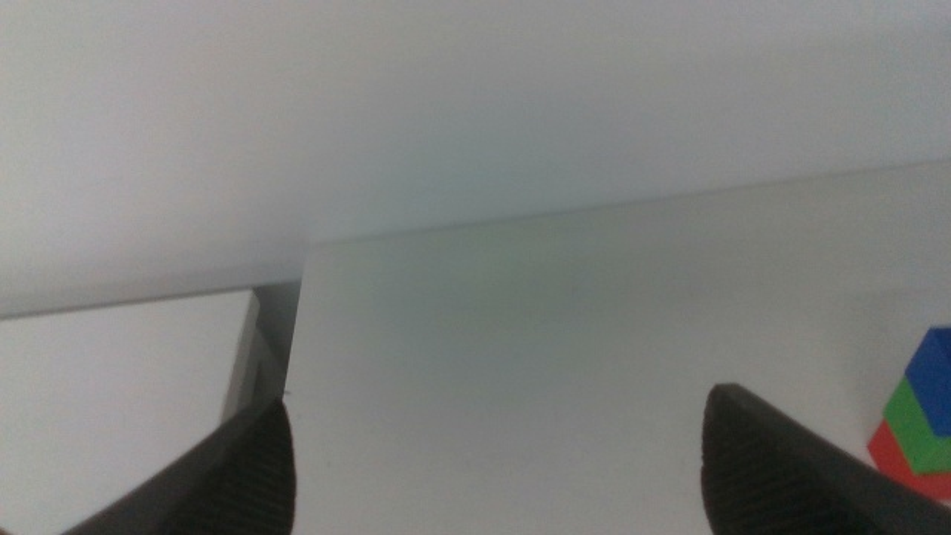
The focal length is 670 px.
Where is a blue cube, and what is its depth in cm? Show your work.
Pixel: (929, 366)
Endpoints: (927, 332), (927, 421)
Size in the image = 421 - 332 = 89 px
True size: about 6.0 cm
Depth = focal length * true size / size in the image = 670 * 6.0 / 89 = 45.2 cm
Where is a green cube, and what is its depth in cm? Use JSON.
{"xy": [926, 448], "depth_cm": 45.0}
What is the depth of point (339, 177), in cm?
70.5
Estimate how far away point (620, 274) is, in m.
0.689
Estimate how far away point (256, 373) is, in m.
0.689
